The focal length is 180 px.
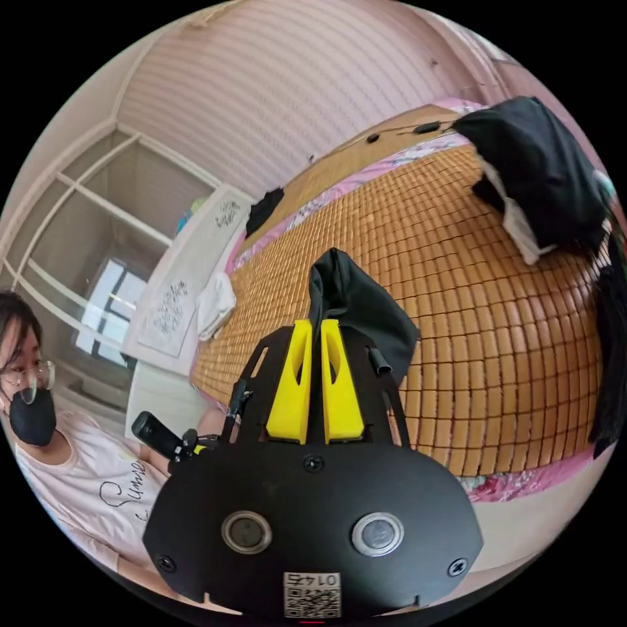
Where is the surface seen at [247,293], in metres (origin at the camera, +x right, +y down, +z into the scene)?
(-0.306, -0.119, 0.834)

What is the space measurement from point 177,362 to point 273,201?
145.4 centimetres

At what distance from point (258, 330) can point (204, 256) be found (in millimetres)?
1125

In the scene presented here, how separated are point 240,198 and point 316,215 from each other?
1.423 metres

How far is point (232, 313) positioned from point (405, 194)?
86.9cm

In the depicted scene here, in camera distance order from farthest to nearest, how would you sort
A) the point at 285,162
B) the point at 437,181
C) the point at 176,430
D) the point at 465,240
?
the point at 285,162 → the point at 176,430 → the point at 437,181 → the point at 465,240

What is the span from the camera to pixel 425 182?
1.205ft

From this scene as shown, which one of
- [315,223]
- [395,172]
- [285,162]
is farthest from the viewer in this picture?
[285,162]

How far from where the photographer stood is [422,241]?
1.054 feet

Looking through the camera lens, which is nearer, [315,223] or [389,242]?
[389,242]

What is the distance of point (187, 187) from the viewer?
57.92 inches

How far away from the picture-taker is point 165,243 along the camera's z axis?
1.150 m

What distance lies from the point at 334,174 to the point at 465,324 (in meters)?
1.015

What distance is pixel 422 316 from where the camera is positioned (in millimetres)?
270

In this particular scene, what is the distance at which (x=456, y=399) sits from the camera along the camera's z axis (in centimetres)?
18.7

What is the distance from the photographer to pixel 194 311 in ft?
3.933

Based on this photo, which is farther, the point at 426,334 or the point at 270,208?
the point at 270,208

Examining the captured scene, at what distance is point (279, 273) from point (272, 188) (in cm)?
151.2

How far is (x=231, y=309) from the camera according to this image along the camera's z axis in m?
0.838

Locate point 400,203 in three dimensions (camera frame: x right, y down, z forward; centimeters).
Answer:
(24.0, -31.1, 40.5)

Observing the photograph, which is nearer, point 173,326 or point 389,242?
point 389,242

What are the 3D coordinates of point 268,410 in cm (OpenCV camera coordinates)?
(-1.7, 3.5, 6.4)

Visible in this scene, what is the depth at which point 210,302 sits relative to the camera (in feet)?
2.852
